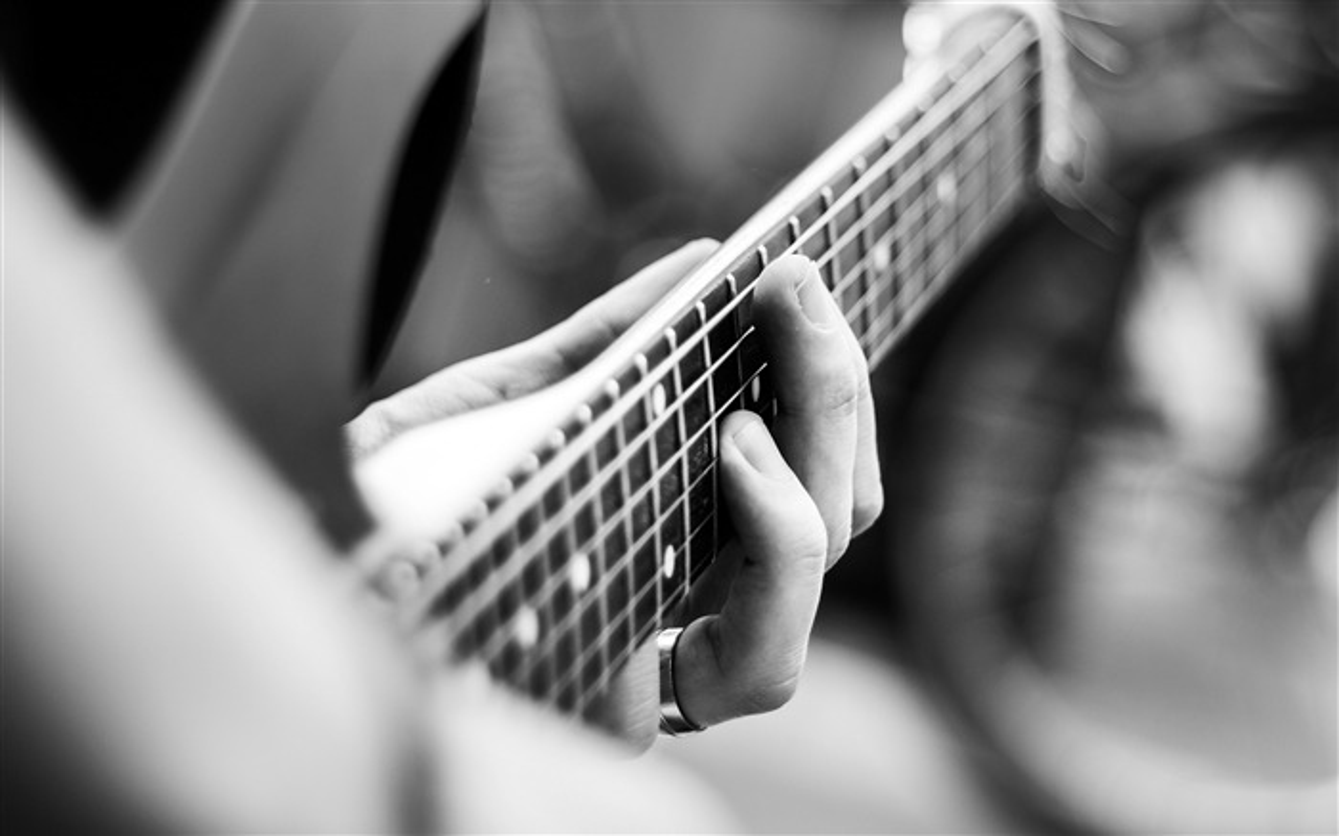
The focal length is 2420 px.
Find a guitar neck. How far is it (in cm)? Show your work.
Position in the image: (712, 364)
Edge pixels: (465, 657), (1033, 37)
Size in the image = sqrt((1033 - 465)^2 + (657 - 37)^2) = 841 px
Physical size: about 32.0 cm
Depth = focal length * physical size / size in the image = 2420 * 32.0 / 841 = 92.1 cm
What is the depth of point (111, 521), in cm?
60.3
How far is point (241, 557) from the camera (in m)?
0.62
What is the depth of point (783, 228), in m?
0.98
